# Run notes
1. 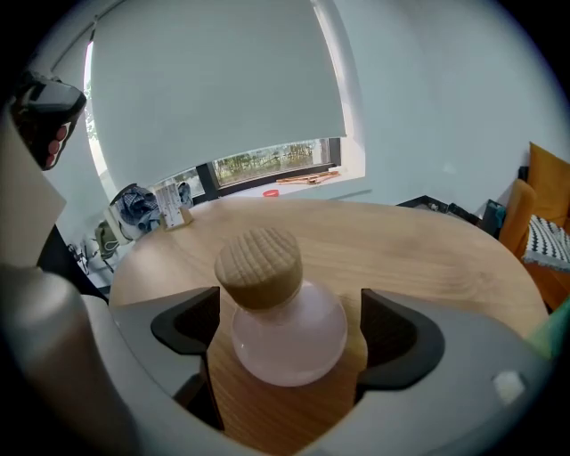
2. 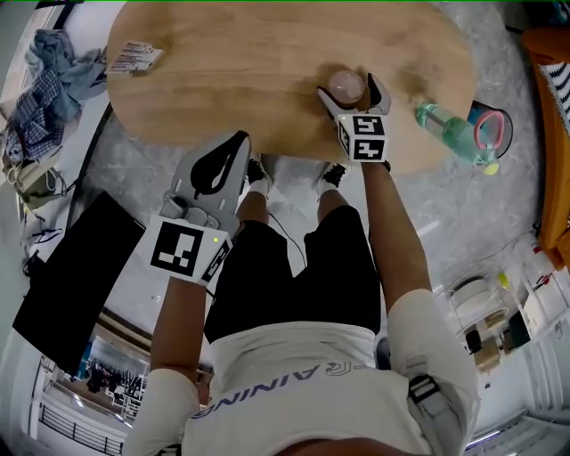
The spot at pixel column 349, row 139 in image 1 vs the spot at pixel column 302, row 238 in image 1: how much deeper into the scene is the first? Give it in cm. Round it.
51 cm
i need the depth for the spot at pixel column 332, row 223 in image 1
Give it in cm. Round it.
24 cm
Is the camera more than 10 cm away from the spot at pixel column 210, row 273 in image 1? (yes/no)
Yes
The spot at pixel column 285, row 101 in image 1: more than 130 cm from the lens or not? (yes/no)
No
